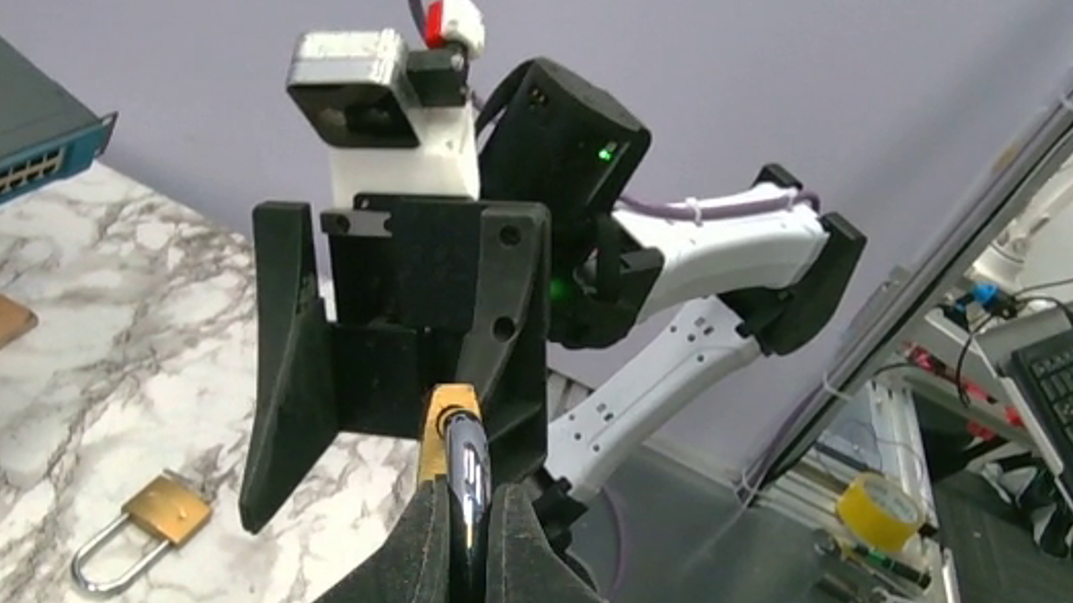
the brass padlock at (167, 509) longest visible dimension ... 11.2 centimeters.
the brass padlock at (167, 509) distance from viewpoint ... 66.5 centimeters.
